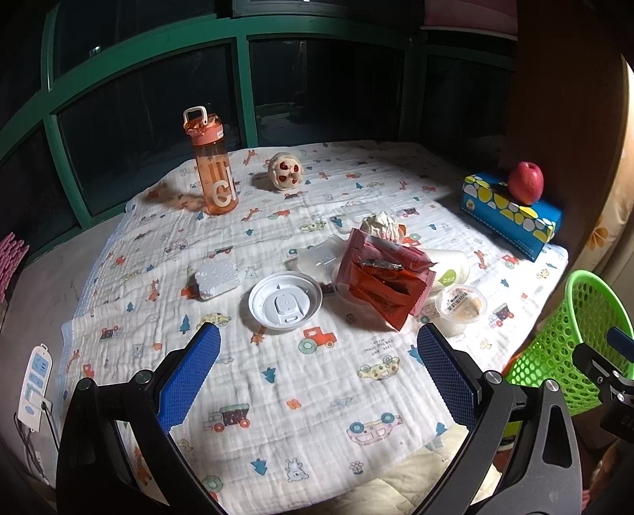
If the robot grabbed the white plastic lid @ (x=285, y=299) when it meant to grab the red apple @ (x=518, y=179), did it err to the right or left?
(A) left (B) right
A
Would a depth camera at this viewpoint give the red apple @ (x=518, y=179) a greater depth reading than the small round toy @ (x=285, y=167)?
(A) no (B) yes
A
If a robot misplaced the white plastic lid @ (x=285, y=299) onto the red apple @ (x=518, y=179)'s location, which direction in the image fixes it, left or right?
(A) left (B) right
A
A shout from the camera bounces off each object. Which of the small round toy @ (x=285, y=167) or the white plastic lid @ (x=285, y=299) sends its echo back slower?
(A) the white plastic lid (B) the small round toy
B
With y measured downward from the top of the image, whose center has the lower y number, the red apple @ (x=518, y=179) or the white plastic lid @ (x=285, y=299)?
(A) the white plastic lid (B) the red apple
B
